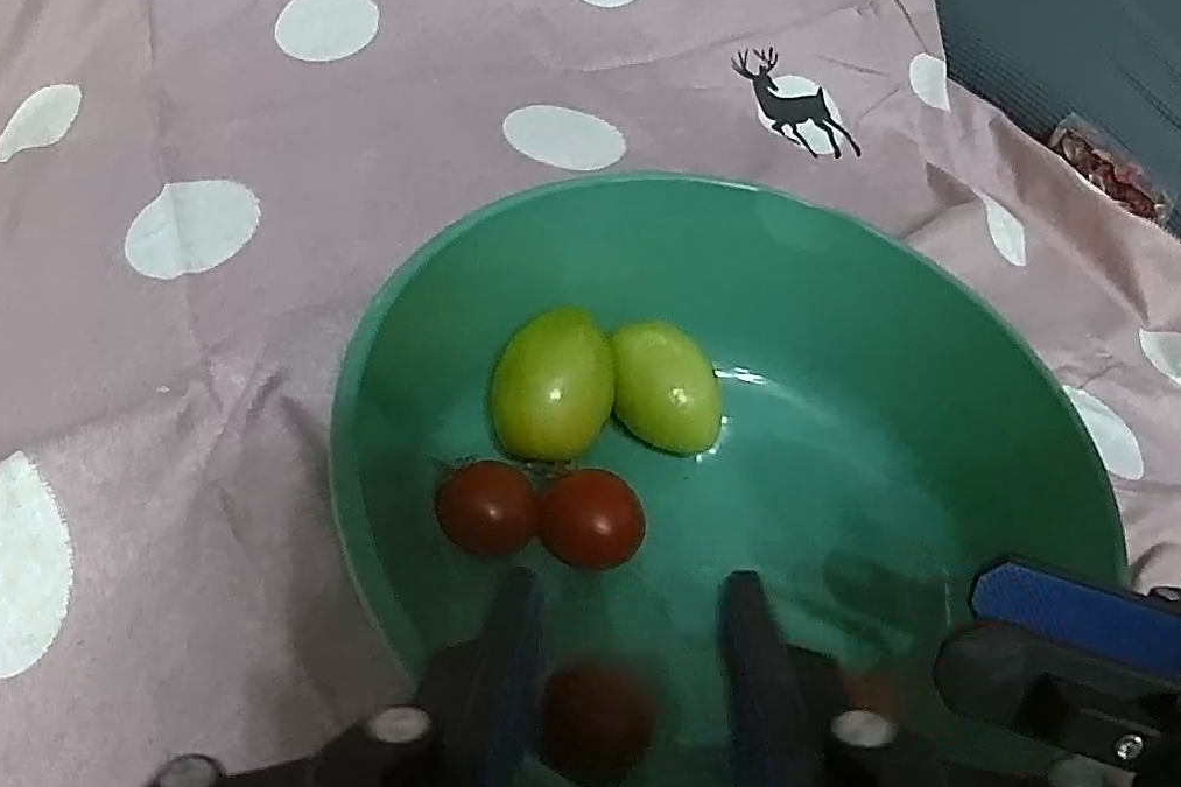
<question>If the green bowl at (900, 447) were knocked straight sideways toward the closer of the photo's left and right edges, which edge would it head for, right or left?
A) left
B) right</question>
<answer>B) right</answer>
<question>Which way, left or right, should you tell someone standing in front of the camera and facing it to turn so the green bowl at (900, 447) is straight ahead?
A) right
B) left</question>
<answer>B) left</answer>
